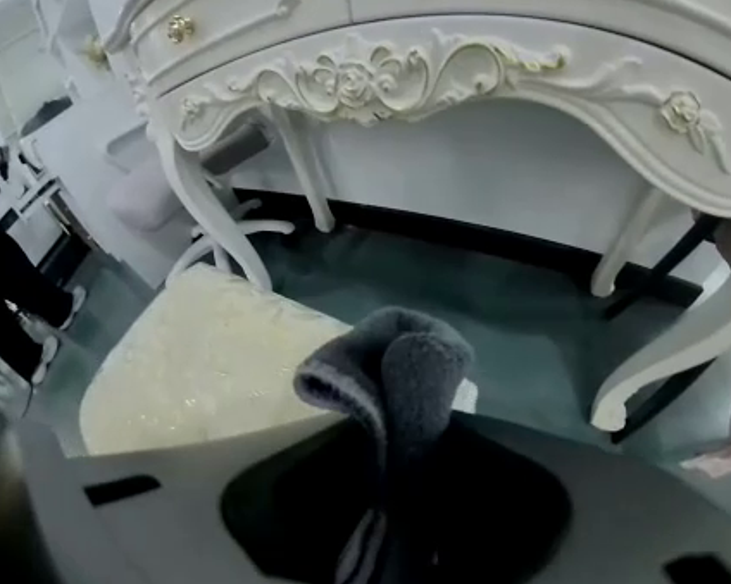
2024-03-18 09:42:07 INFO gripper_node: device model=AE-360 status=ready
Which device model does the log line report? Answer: AE-360
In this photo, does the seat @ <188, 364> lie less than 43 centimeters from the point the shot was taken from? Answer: Yes.
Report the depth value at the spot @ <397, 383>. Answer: About 8.4 centimeters.
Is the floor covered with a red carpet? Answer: No, the floor is a dark greenish-grey with no red carpet in view.
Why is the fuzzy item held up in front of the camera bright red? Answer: It isn't red; the fuzzy item is dark grey.
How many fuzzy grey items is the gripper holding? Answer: Just one.
